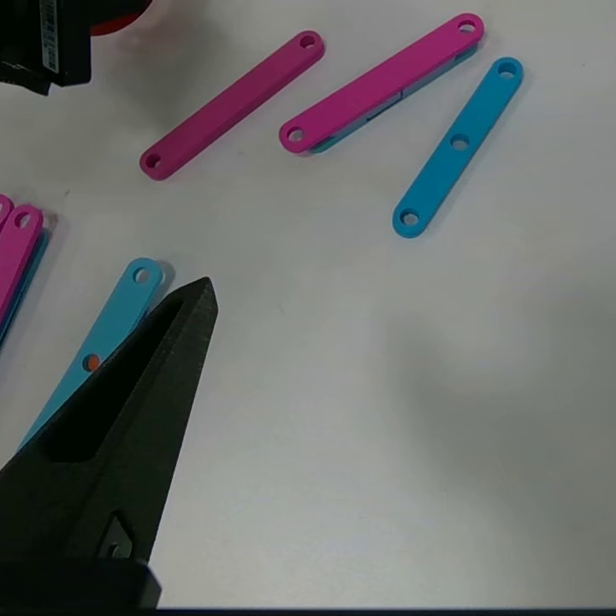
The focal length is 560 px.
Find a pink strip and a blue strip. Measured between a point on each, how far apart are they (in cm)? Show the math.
Pink strip: at (296, 56), depth ~ 32.0 cm
Blue strip: at (497, 88), depth ~ 29.9 cm
Gap across the image ~ 11.5 cm
Depth gap = 32.0 - 29.9 = 2.1 cm
Distance = sqrt(gap across the image**2 + depth gap**2) = sqrt(11.5**2 + 2.1**2) = 11.7 cm
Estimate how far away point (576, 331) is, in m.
0.265
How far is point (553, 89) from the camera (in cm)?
30.5
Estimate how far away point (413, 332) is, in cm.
27.4
